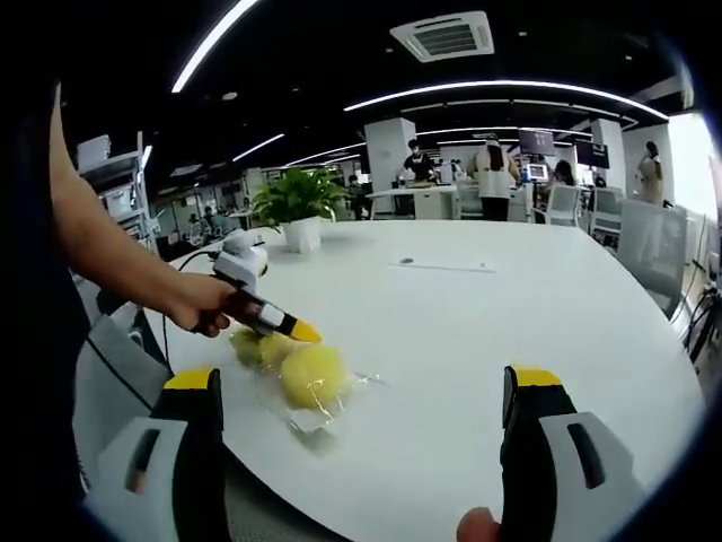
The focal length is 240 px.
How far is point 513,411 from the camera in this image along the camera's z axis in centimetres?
6.5

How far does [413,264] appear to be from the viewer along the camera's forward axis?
2.058ft

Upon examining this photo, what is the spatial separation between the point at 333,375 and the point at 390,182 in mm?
5440

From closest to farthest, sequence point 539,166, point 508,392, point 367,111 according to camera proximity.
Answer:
point 508,392 → point 539,166 → point 367,111

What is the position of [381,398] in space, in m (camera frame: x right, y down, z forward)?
(0.022, 0.153, 0.248)

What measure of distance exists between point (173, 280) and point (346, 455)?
27.4 cm

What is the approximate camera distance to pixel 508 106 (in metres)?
3.57

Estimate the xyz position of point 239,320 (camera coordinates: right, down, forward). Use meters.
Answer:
(-0.177, 0.076, 0.305)

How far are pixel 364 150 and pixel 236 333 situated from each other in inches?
234.40

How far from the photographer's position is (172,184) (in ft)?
14.25

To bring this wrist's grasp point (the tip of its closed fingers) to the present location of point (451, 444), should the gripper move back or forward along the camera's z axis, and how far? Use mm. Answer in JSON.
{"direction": "forward", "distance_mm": 44}

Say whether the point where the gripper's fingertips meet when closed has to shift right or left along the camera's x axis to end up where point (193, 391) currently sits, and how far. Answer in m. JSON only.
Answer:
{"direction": "left", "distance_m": 0.082}

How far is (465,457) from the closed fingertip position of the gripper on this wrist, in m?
0.15

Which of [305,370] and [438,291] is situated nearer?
[305,370]

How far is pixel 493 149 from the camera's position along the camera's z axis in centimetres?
208.1

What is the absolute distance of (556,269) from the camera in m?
0.45

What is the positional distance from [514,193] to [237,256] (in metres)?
3.06

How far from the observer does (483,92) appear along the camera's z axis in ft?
10.30

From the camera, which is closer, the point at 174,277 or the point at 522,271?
the point at 174,277

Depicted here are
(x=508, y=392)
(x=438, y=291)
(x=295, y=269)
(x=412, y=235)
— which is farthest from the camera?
(x=412, y=235)

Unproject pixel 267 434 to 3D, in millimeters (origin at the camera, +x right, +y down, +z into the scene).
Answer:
(-107, 189, 205)

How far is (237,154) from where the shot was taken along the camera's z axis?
16.176ft

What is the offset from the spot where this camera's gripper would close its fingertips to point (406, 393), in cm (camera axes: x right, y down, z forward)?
(4.0, 9.3, 12.0)

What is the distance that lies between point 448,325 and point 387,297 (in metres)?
0.15

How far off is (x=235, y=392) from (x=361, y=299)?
0.994 ft

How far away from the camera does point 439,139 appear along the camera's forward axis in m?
5.50
